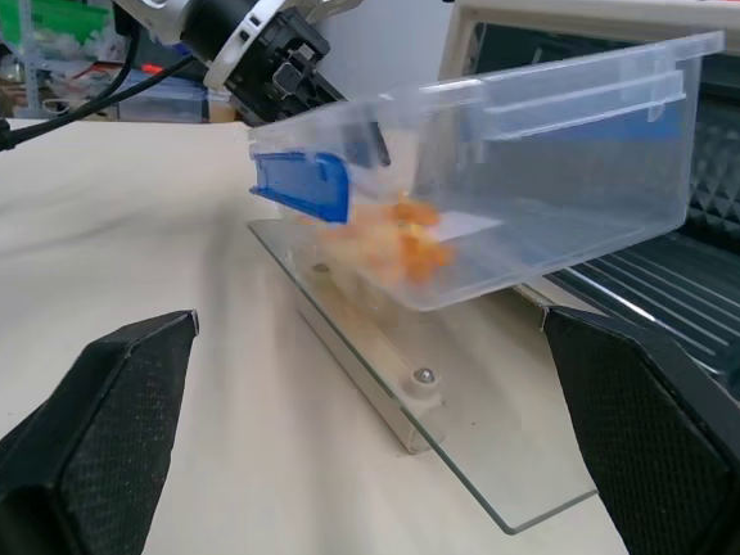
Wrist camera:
At what distance from the camera does the spot at pixel (317, 9) appear (cm)?
29.9 cm

What distance separates the spot at pixel (243, 18) from the camera (cm)?
26.6 cm

Estimate, in the real 3D scene, the distance from the spot at pixel (704, 546) to the spot at pixel (343, 474). In cm, please.
15.9 cm

depth of the spot at pixel (134, 493)
In cm, please.
7.0 cm

From the camera, how far is the spot at pixel (333, 388) (cm)?
24.8 cm

How far is the spot at pixel (343, 474) from where the picture was taken (cm)?
20.3 cm

Depth reading at the spot at pixel (704, 546) (cm)?
6.0 cm

How distant is the spot at pixel (134, 493) from the spot at pixel (333, 388) (cm)?
18.0 cm

